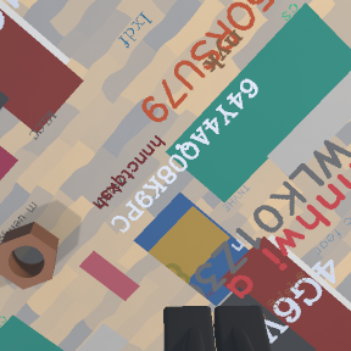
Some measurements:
depth from camera for the nut at pixel (21, 268)
[m]
0.327 meters.
Can you measure the nut at pixel (21, 268) to pixel (74, 43)? [m]
0.140 meters.
How far into the scene is pixel (163, 90), counting from the camera? [m]
0.308 meters.
Please tell me the depth of pixel (104, 5) as seen from the camera. [m]
0.289 meters.
